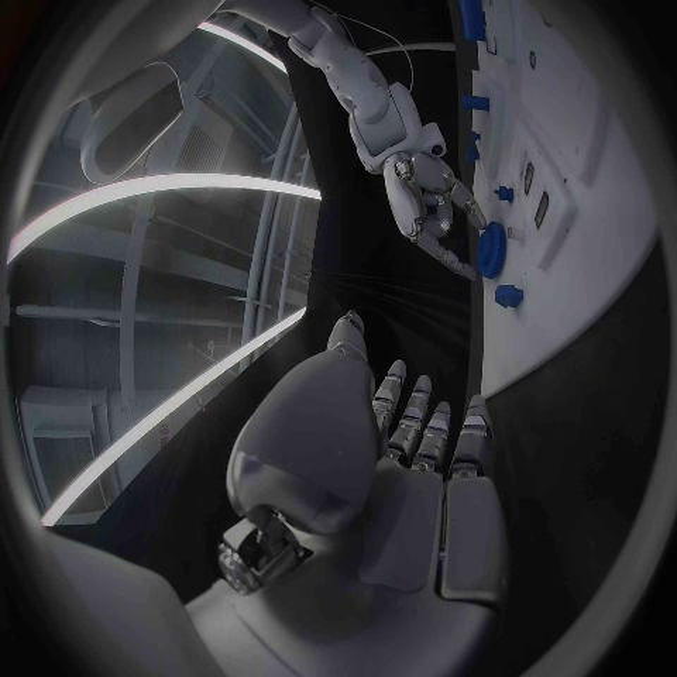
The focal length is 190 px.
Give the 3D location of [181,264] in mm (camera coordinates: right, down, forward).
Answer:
(-1625, -619, 1500)

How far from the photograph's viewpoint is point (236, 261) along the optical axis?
2.241 meters

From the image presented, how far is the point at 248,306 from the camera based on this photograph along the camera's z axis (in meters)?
2.247

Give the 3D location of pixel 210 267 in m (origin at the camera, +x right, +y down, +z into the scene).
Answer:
(-1.448, -0.652, 1.796)

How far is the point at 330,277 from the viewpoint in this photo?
1.534 meters

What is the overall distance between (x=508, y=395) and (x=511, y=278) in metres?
0.089

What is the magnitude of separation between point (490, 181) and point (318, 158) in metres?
1.441

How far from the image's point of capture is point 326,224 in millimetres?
1607

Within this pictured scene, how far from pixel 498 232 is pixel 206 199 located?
2683 millimetres

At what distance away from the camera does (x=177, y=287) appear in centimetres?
162.4

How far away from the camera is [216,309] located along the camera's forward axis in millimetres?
2089

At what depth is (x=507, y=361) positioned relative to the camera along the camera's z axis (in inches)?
5.33

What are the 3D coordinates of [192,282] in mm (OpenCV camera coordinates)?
(-1696, -528, 1776)

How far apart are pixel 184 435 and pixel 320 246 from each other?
1.499m

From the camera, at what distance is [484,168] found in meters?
0.182

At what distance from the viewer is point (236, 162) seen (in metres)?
2.106

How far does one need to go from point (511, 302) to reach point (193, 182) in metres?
2.001
